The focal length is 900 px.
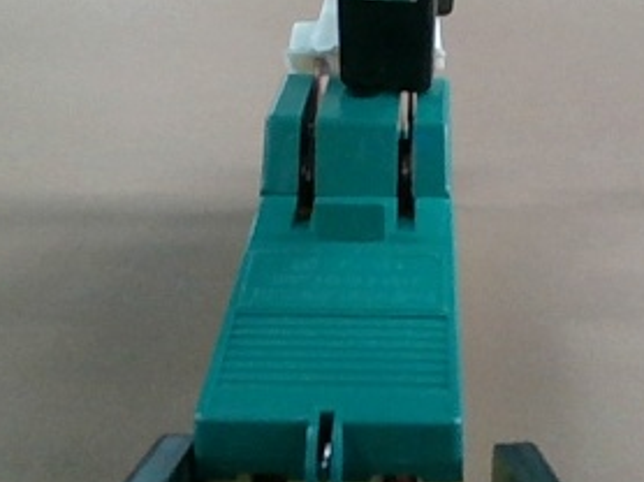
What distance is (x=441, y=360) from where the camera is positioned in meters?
0.153

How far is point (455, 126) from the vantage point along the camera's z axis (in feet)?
0.990

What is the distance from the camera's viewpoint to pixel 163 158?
294 mm

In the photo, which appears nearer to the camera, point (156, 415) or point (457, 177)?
point (156, 415)

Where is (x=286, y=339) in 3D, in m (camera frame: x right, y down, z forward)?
(-0.006, 0.017, 0.162)

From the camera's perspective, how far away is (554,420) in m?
0.177

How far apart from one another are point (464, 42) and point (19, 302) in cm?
22.0

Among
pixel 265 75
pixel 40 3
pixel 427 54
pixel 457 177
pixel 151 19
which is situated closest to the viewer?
pixel 427 54

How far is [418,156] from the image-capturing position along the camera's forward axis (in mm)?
197

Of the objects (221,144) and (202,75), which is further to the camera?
(202,75)

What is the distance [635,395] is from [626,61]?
0.201 meters

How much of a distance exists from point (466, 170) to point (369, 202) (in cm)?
9.2

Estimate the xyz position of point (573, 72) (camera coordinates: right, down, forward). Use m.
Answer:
(0.097, -0.065, 0.335)

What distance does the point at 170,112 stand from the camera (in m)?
0.326

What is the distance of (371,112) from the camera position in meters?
0.196

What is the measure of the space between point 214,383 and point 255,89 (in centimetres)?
20.2

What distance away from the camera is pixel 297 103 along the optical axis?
203 mm

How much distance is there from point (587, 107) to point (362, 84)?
13.9 cm

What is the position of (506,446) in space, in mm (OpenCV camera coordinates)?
(29, 32, 140)

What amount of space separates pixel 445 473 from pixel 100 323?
10.4 centimetres

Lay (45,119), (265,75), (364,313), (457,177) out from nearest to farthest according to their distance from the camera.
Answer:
(364,313), (457,177), (45,119), (265,75)

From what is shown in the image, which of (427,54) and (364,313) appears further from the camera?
(427,54)

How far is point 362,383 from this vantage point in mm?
150
